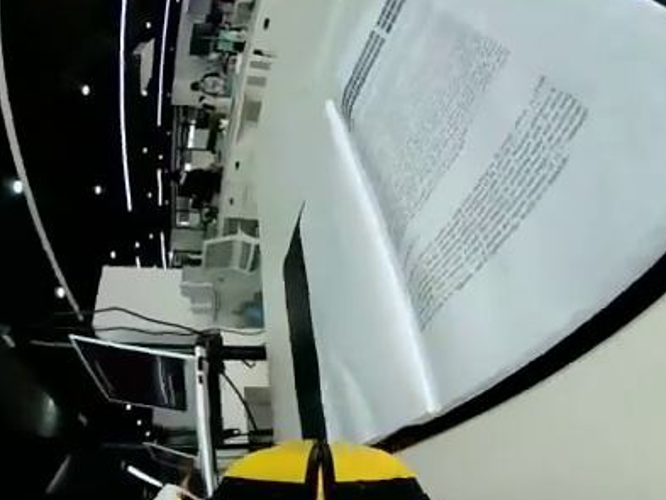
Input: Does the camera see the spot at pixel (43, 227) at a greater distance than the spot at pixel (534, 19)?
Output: Yes.
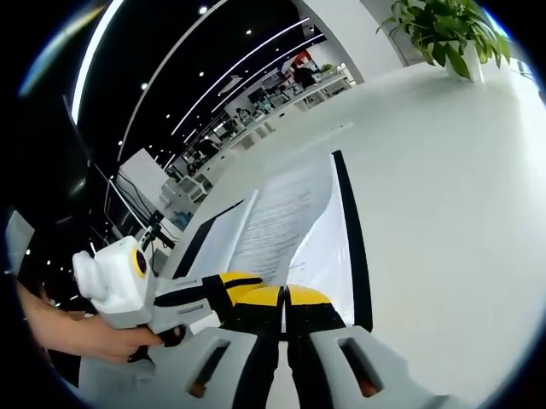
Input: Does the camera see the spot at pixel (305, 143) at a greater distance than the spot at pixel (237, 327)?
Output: Yes.
